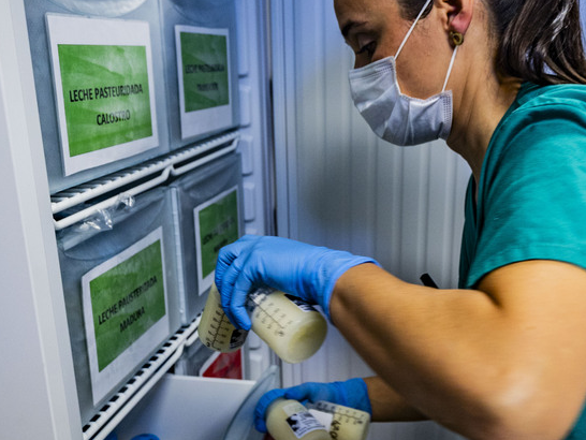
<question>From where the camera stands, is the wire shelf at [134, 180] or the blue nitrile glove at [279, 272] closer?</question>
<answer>The nearer one is the blue nitrile glove.</answer>
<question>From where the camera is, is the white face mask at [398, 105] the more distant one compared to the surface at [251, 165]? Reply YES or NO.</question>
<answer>NO.</answer>
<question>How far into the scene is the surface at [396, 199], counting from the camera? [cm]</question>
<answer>119.6 cm or so.</answer>
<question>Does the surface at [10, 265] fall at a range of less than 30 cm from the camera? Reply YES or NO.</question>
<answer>NO.</answer>
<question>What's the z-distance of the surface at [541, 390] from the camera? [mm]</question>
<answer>The depth is 543 mm.</answer>
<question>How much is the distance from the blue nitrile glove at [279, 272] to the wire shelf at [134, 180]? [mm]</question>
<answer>Close to 229 mm.</answer>
